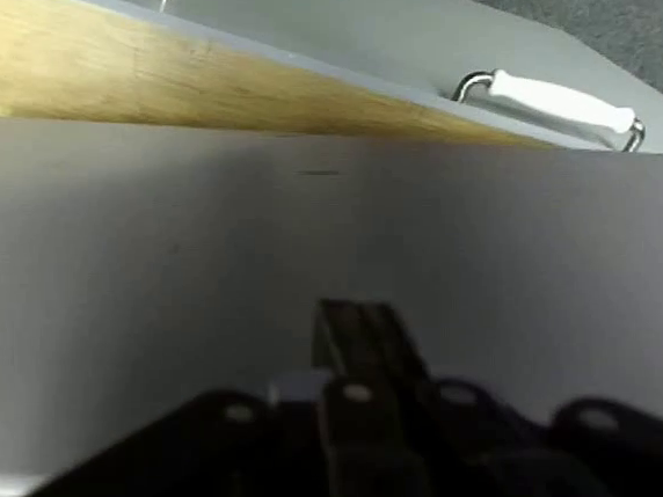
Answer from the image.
the white handle near (558, 100) distance from pixel (481, 465):
0.522 meters.
distant one of pixel (323, 67), pixel (521, 450):
Pixel (323, 67).
pixel (337, 415) to pixel (359, 399) dist:
0.006 meters.
